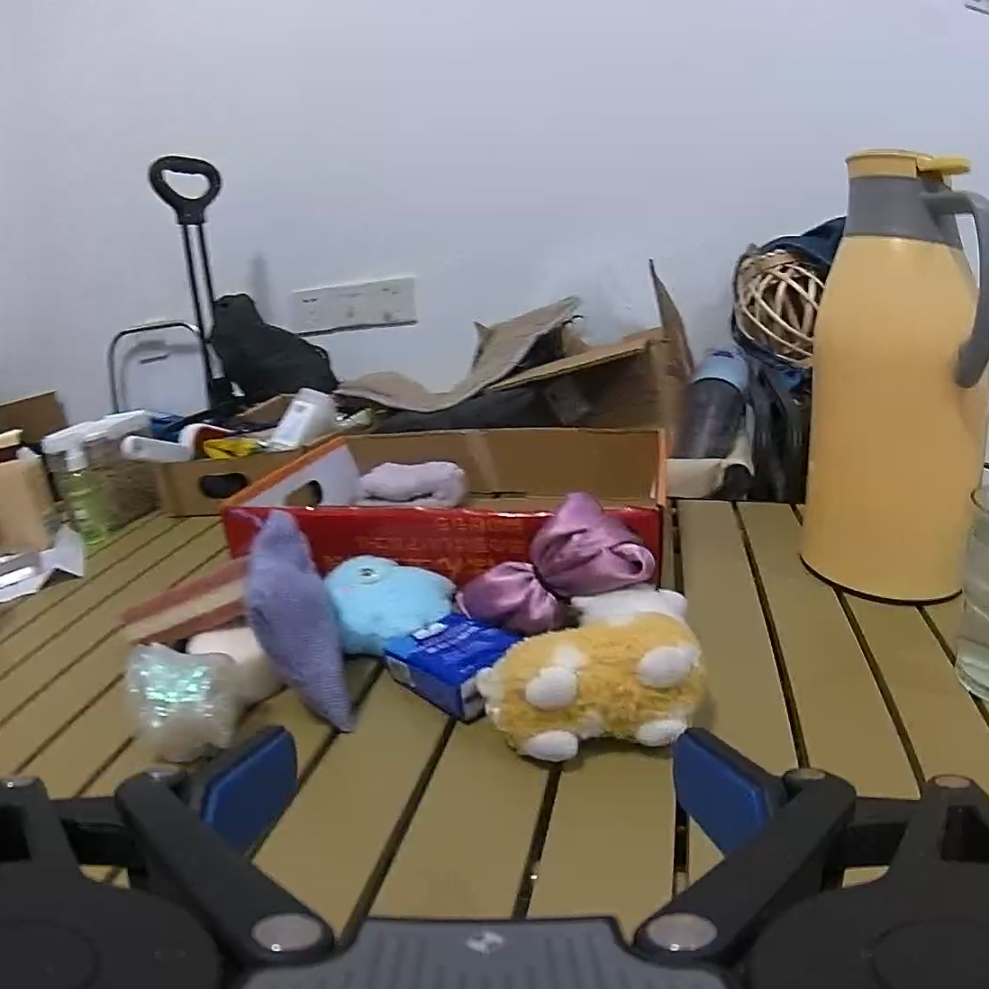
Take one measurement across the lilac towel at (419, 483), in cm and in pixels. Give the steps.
Real size ~ 10.8 cm
Edges: (358, 482), (467, 485)
Size in the image = sqrt((467 - 358)**2 + (485 - 482)**2) = 109 px
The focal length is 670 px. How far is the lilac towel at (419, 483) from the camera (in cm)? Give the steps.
Depth = focal length * real size / size in the image = 670 * 10.8 / 109 = 66.4 cm
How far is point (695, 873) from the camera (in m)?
0.237
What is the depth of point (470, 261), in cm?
111.8
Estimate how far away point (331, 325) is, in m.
1.225
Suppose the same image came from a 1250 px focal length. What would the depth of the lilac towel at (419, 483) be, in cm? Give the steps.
Depth = focal length * real size / size in the image = 1250 * 10.8 / 109 = 123.9 cm
